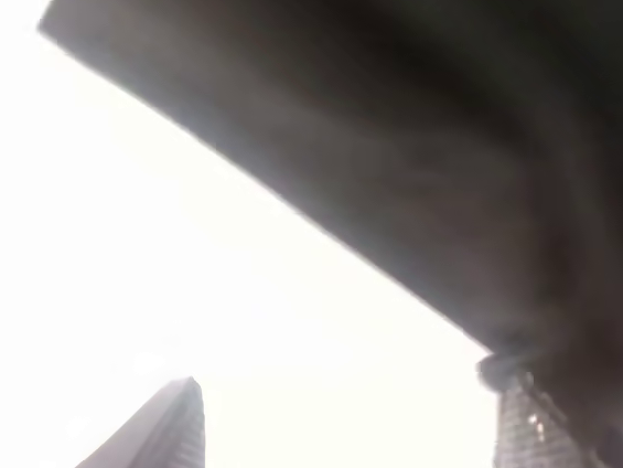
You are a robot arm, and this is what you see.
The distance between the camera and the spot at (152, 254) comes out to 16.3 centimeters.
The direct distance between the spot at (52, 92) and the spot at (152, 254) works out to 4.3 centimeters.
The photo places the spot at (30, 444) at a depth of 19.2 centimeters.
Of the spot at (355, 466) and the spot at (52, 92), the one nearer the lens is the spot at (52, 92).
